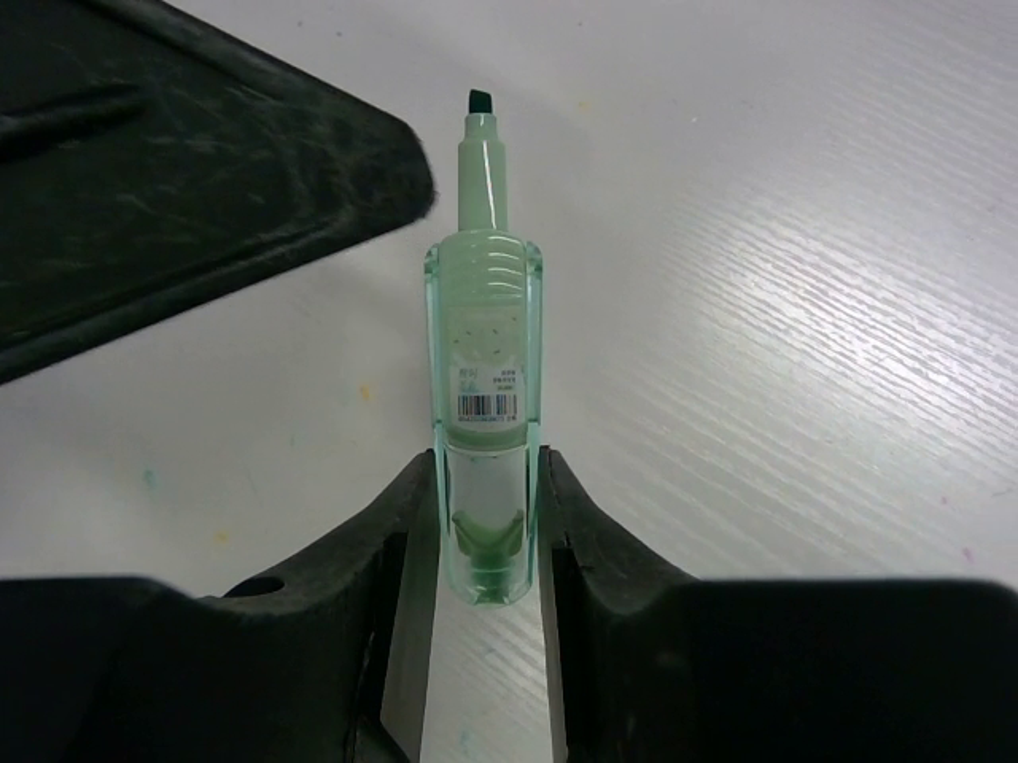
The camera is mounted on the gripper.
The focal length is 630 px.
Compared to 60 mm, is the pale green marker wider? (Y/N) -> N
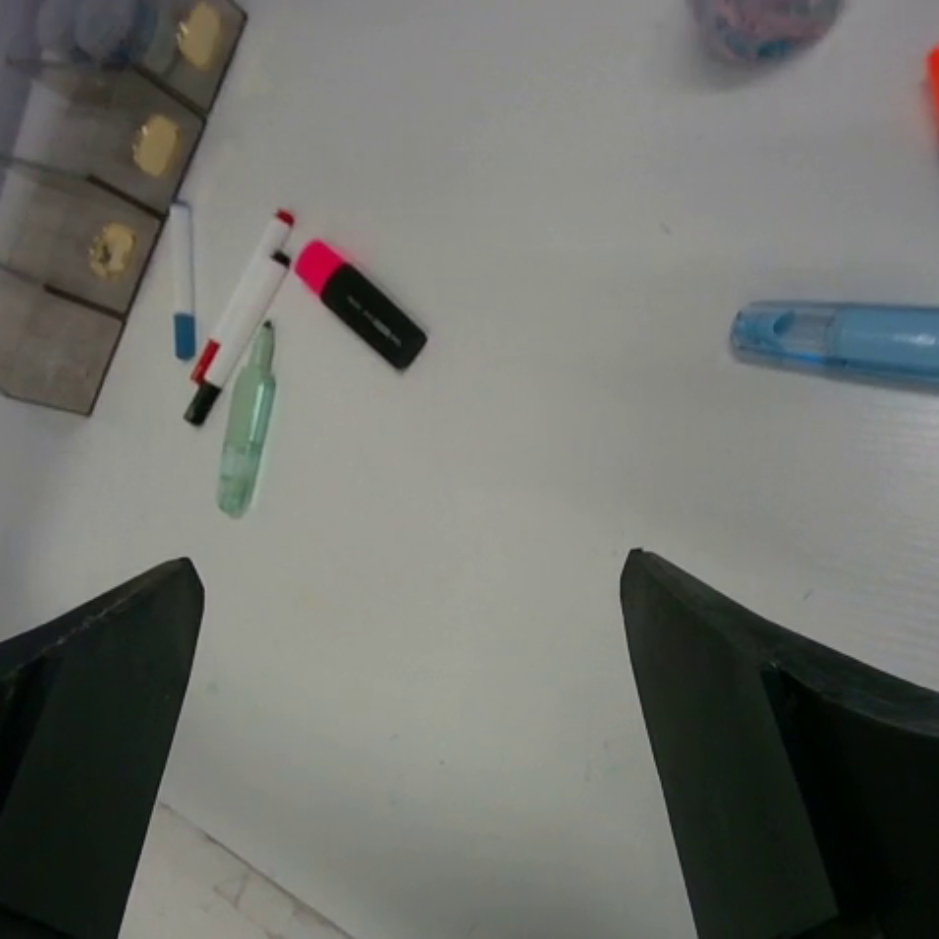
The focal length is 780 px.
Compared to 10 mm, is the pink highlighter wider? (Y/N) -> Y
